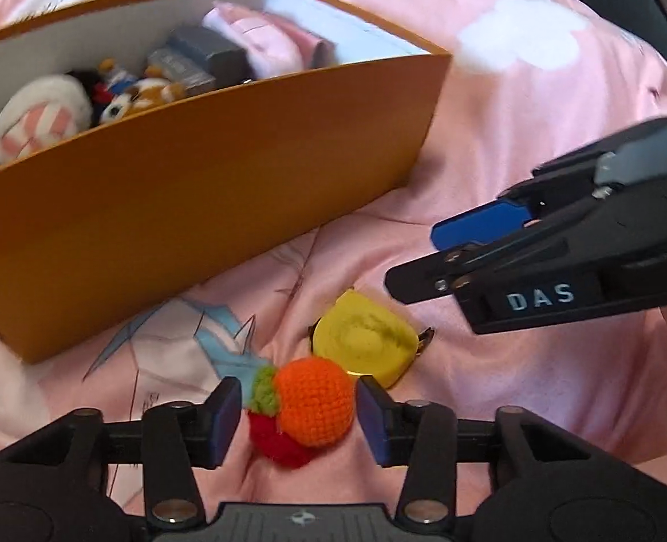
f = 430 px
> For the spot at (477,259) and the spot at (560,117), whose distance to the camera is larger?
spot at (560,117)
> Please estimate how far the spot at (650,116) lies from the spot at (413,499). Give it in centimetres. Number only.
39.1
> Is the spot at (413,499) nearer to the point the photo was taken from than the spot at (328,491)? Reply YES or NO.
YES
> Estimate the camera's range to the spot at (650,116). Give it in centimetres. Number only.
28.4
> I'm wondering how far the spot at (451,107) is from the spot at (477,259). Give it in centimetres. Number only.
24.3
